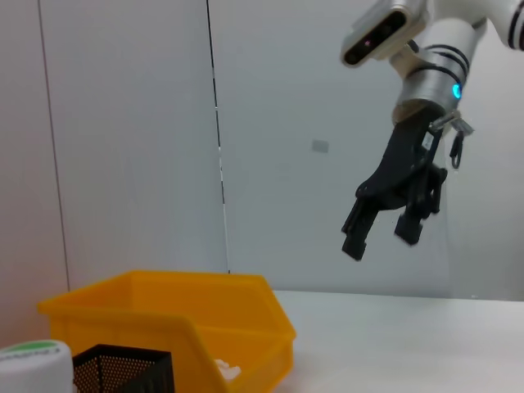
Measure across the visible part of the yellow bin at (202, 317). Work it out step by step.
True span ≈ 23.9 cm
Edges: (51, 327), (295, 336)
Span in pixels = sqrt((295 - 51)^2 + (336 - 327)^2) = 244 px
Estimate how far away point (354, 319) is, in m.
0.721
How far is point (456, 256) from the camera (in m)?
2.177
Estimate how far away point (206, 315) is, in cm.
55.2
